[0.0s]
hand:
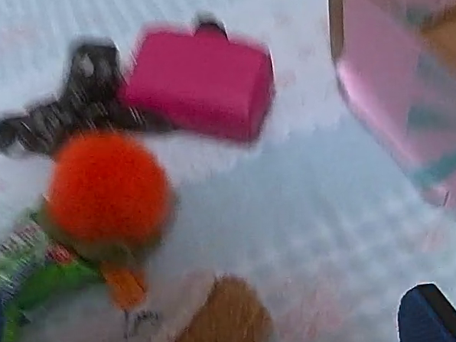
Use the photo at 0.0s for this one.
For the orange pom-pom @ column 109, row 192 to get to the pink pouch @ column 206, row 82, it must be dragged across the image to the right.
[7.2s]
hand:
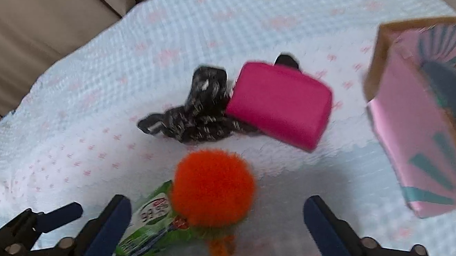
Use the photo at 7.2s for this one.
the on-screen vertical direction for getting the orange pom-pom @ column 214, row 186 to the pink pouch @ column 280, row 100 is up
